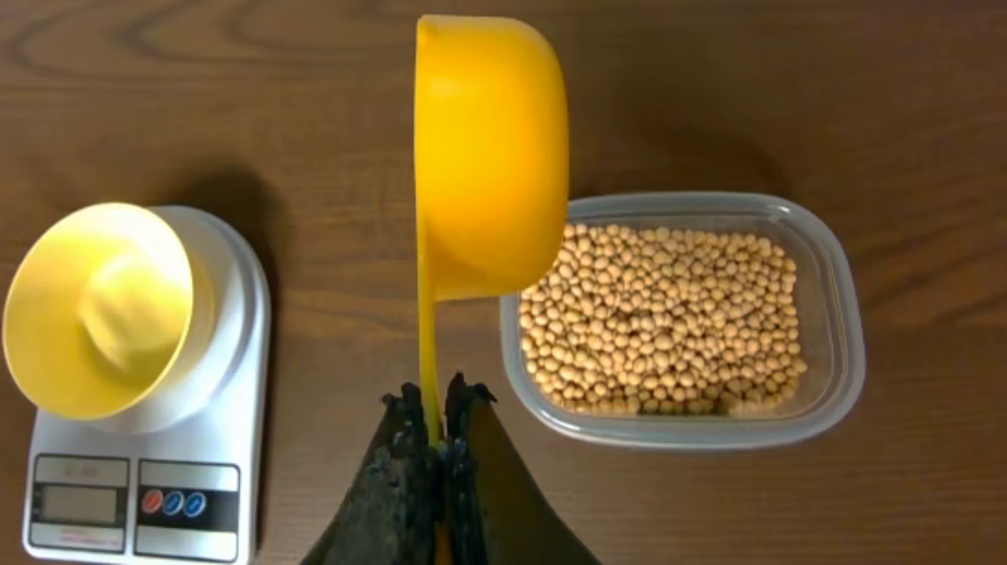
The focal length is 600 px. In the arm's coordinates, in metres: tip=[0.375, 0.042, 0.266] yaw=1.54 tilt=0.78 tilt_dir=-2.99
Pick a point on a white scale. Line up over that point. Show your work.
White scale: pixel (141, 492)
Going straight down, the gripper lands at: (502, 441)
Error right in the picture ≈ -0.217 m
Error up in the picture ≈ -0.032 m
Picture right, in the arm's axes = (cos(yaw), sin(yaw)) = (cos(1.54), sin(1.54)) = (0.031, 1.000)
Picture up, in the arm's axes = (-sin(yaw), cos(yaw)) = (-1.000, 0.031)
Move = error right × picture right + error up × picture up = -0.217 × (0.031, 1.000) + (-0.032) × (-1.000, 0.031) = (0.025, -0.218) m
Goal = tip + move = (0.375, 0.042) + (0.025, -0.218) = (0.400, -0.176) m
Length of the move = √(0.025² + (-0.218)²) = 0.219 m
Lined up before moving (within 0.02 m)? 0.219 ≥ 0.02, so no
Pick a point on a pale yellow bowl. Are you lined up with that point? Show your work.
Pale yellow bowl: pixel (108, 309)
Going straight down, the gripper lands at: (502, 441)
Error right in the picture ≈ -0.240 m
Error up in the picture ≈ 0.076 m
Picture right, in the arm's axes = (cos(yaw), sin(yaw)) = (cos(1.54), sin(1.54)) = (0.031, 1.000)
Picture up, in the arm's axes = (-sin(yaw), cos(yaw)) = (-1.000, 0.031)
Move = error right × picture right + error up × picture up = -0.240 × (0.031, 1.000) + 0.076 × (-1.000, 0.031) = (-0.083, -0.238) m
Goal = tip + move = (0.375, 0.042) + (-0.083, -0.238) = (0.292, -0.196) m
Length of the move = √((-0.083)² + (-0.238)²) = 0.252 m
Lined up (within 0.02 m)? 0.252 ≥ 0.02, so no
